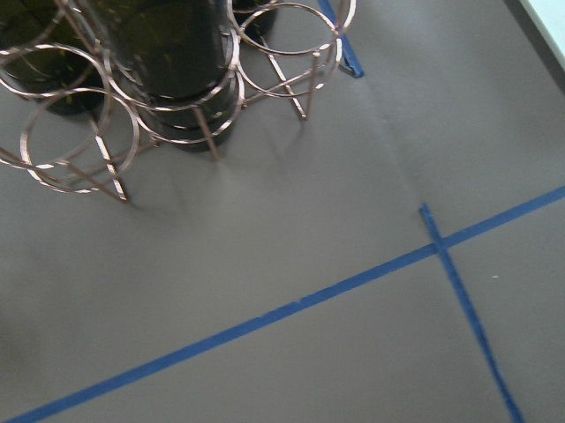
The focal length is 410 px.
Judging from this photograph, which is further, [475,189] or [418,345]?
[475,189]

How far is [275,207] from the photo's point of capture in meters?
0.37

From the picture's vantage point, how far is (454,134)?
15.20 inches

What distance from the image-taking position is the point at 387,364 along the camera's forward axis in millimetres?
342

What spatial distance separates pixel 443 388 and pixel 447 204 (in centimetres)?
15.7

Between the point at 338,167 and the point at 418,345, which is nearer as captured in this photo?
the point at 418,345

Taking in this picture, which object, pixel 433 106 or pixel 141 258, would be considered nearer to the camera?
pixel 141 258

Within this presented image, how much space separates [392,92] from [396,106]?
0.01 metres

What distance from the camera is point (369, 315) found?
349 millimetres

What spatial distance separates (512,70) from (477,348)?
0.27m

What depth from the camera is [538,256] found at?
36.6 centimetres

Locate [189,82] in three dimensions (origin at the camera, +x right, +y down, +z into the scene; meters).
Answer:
(-0.058, -0.081, 0.253)

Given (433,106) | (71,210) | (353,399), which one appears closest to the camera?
(353,399)

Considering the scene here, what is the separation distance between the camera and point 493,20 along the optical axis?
0.41 m

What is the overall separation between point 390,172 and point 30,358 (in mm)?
344

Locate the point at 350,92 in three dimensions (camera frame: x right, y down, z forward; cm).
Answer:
(6.4, -11.6, 39.1)

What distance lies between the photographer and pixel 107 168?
1.200 feet

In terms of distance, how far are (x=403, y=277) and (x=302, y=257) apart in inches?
3.54

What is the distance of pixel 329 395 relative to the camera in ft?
1.10

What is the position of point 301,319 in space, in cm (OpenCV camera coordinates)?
(1.6, 8.9, 34.7)

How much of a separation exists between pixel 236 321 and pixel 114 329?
0.329 feet

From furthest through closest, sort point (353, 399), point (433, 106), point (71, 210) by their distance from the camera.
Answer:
point (433, 106) > point (71, 210) > point (353, 399)

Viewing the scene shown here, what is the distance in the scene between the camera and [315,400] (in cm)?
33.4
